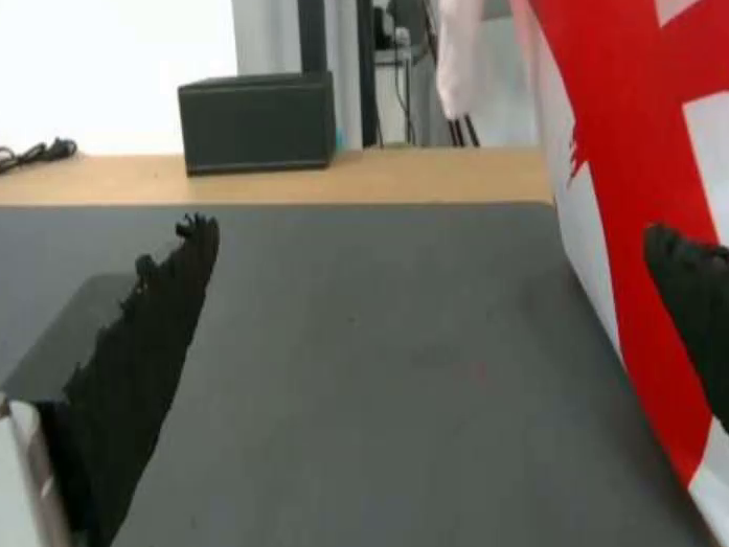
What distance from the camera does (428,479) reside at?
0.249 meters

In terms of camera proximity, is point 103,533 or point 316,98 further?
point 316,98

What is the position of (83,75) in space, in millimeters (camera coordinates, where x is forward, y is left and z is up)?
(893, 486, 258)

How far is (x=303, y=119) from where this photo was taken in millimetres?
697

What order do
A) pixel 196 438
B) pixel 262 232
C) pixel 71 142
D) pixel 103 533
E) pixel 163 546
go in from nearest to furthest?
1. pixel 103 533
2. pixel 163 546
3. pixel 196 438
4. pixel 262 232
5. pixel 71 142

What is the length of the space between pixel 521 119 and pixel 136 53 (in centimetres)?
254.3

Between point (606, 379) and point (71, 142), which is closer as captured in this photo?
point (606, 379)

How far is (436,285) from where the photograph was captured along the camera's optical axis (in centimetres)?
41.8

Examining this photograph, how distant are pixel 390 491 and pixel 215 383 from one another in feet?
0.450

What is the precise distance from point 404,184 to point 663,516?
1.556 feet

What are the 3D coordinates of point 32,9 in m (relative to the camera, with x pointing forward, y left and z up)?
(0.879, 0.565, 0.339)

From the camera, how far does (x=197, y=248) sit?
124mm

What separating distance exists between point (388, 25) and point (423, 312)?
186.9cm

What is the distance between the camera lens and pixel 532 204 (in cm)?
55.5

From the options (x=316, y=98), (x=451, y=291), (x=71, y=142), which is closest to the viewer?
(x=451, y=291)

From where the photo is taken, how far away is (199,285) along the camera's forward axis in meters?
0.124

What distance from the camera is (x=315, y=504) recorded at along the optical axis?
243 mm

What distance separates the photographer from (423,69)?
2581mm

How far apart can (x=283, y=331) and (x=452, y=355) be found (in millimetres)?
124

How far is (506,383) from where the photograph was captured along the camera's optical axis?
11.86 inches

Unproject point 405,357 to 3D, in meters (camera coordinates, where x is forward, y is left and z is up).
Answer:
(0.335, -0.027, -0.041)

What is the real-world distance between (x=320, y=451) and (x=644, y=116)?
191 millimetres
